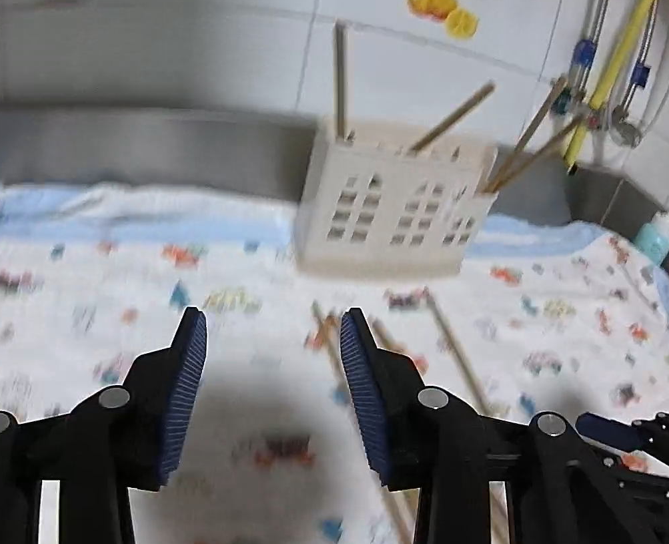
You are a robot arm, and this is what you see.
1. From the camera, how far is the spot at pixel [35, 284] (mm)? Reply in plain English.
Maybe 294 mm.
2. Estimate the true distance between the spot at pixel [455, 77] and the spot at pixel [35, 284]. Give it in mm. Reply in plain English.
I'd say 512 mm.
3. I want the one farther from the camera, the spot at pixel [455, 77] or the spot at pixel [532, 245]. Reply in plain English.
The spot at pixel [532, 245] is deeper.
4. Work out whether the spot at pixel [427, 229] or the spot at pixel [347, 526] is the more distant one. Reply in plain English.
The spot at pixel [427, 229] lies farther out.
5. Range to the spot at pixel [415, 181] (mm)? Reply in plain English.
That's 350 mm.
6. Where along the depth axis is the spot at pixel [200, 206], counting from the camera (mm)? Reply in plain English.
It's roughly 412 mm from the lens.
